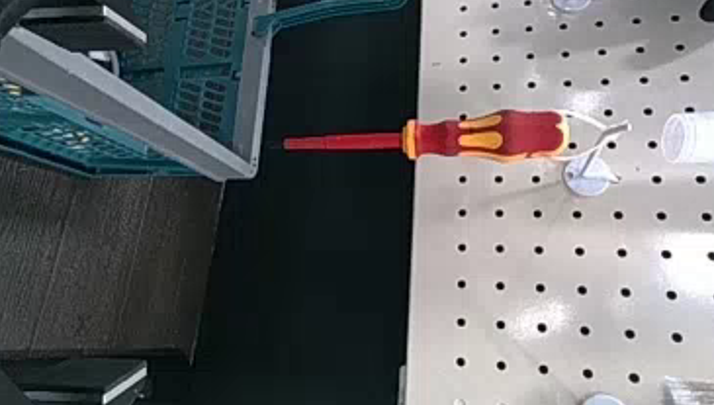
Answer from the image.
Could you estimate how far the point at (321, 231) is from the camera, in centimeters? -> About 46.3 centimeters
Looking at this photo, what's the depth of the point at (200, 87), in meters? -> About 0.345 meters
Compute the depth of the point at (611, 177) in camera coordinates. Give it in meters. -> About 0.328 meters
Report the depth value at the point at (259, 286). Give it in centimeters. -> About 46.5 centimeters
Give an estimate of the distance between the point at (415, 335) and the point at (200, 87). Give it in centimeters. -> About 26.3 centimeters
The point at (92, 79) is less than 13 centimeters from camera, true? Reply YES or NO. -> NO
